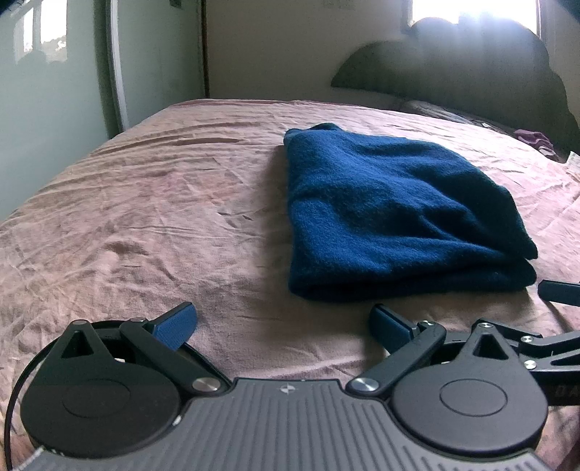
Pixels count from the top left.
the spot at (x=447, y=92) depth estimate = 47.0 inches
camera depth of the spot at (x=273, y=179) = 10.9 inches
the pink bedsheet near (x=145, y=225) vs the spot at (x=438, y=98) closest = the pink bedsheet near (x=145, y=225)
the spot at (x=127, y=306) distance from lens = 5.7 inches
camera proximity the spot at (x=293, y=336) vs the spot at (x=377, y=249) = the spot at (x=293, y=336)
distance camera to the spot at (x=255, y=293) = 6.3 inches
